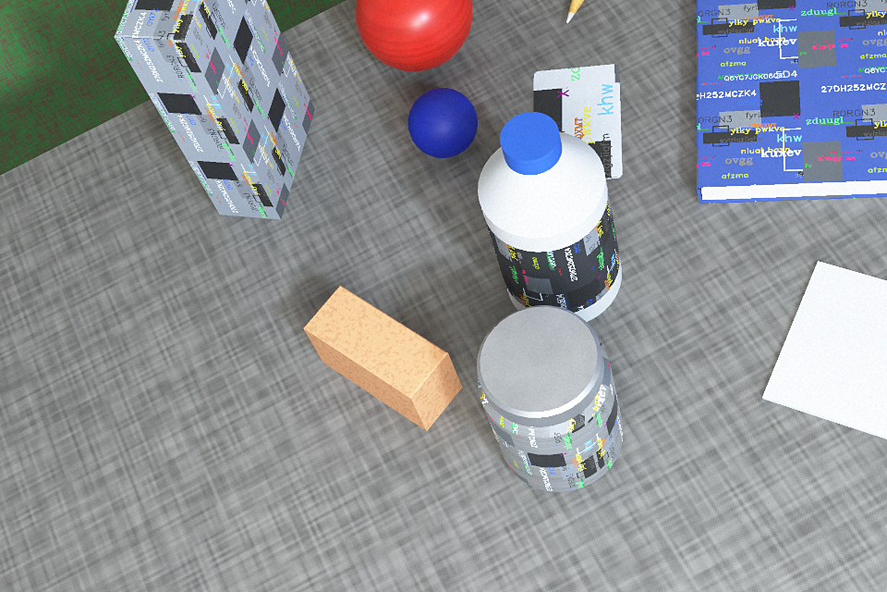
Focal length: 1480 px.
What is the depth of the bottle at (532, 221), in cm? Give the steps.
Real size ≈ 6.5 cm
Edges: (488, 230), (610, 206)
Size in pixels = √((610 - 488)² + (230 - 206)²) = 124 px
Depth = focal length × real size / size in pixels = 1480 × 6.5 / 124 = 77.6 cm
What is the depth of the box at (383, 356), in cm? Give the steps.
Real size ≈ 8.9 cm
Edges: (317, 312), (450, 400)
Size in pixels = √((450 - 317)² + (400 - 312)²) = 159 px
Depth = focal length × real size / size in pixels = 1480 × 8.9 / 159 = 82.8 cm
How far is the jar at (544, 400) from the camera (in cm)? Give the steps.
Real size ≈ 6.5 cm
Edges: (489, 419), (612, 378)
Size in pixels = √((612 - 489)² + (419 - 378)²) = 130 px
Depth = focal length × real size / size in pixels = 1480 × 6.5 / 130 = 74.0 cm
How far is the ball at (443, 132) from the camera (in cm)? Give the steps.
Real size ≈ 4.2 cm
Edges: (443, 88), (443, 157)
Size in pixels = 157 - 88 = 69 px
Depth = focal length × real size / size in pixels = 1480 × 4.2 / 69 = 90.1 cm
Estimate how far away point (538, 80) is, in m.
0.933
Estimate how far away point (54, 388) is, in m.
0.889
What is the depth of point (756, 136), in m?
0.859
